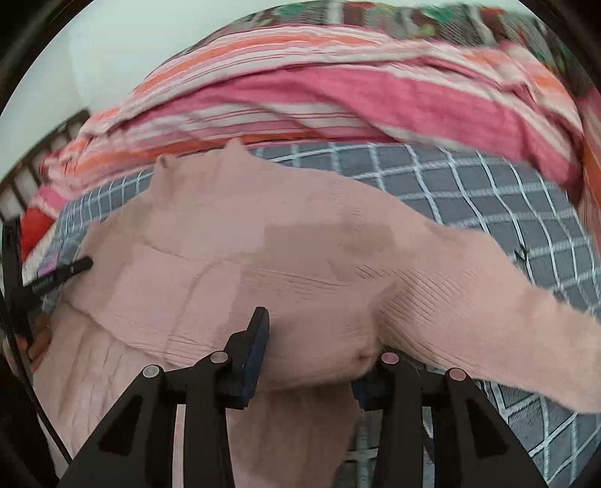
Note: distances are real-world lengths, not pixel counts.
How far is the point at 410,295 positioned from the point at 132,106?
1.684 ft

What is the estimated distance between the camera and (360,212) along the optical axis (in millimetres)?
187

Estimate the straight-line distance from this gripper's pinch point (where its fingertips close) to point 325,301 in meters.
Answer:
0.015

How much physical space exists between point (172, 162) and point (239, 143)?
0.097m

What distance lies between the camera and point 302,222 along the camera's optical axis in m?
0.193

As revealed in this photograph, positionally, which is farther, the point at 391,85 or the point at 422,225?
the point at 391,85

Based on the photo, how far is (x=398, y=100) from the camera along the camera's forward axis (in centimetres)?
20.8

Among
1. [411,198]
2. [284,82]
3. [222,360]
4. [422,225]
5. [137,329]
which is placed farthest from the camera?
[284,82]

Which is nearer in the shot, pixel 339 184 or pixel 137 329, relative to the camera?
pixel 137 329

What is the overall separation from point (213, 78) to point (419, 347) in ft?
1.239

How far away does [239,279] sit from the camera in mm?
156

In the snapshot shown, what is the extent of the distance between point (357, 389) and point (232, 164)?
0.247 m

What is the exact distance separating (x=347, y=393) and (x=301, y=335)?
39 millimetres

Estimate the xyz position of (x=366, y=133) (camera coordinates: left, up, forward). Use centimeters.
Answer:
(-7.5, 15.0, 24.7)

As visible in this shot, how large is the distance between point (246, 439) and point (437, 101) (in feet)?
1.135

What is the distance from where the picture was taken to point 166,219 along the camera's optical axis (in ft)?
0.767

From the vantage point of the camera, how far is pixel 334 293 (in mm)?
137

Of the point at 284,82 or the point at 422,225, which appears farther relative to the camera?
the point at 284,82

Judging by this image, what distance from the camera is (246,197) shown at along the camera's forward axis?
22.2 centimetres

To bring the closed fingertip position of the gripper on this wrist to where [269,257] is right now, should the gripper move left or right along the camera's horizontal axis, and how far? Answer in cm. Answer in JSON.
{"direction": "left", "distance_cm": 2.7}

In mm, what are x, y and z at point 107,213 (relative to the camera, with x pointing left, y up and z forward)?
(348, 76, 296)

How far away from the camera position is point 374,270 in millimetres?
148

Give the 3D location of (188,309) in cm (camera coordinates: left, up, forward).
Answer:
(8.1, -3.7, 14.4)

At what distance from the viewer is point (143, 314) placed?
0.146 m

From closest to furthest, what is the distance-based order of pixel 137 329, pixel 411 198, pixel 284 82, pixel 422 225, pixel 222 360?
pixel 222 360, pixel 137 329, pixel 422 225, pixel 411 198, pixel 284 82

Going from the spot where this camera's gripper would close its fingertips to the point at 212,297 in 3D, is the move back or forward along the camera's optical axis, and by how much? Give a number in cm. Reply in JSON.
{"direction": "forward", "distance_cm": 1.9}

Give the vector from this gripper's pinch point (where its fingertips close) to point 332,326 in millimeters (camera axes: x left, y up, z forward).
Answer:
(-13, 1, -14)
